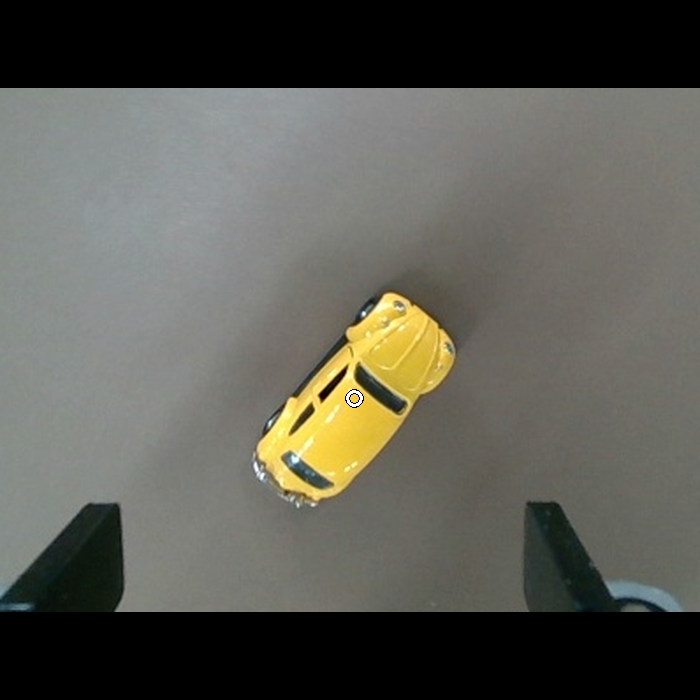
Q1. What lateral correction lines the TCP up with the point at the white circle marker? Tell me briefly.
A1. Maybe 0.4 cm right.

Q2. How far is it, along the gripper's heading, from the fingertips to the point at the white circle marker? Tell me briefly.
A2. 13.1 cm more.

